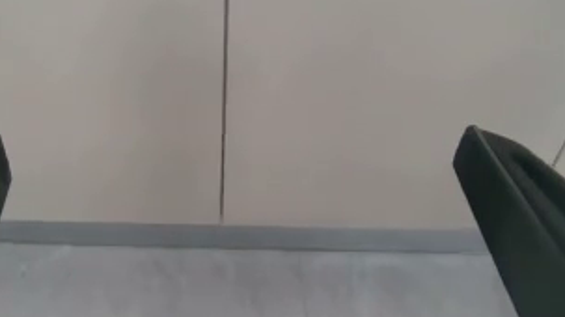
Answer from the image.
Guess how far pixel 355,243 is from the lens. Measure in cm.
92.3 centimetres

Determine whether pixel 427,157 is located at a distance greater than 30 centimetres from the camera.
Yes

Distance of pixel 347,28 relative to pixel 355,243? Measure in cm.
40.1 centimetres

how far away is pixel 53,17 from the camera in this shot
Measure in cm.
57.6 centimetres

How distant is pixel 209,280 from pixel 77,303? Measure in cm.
18.9 centimetres

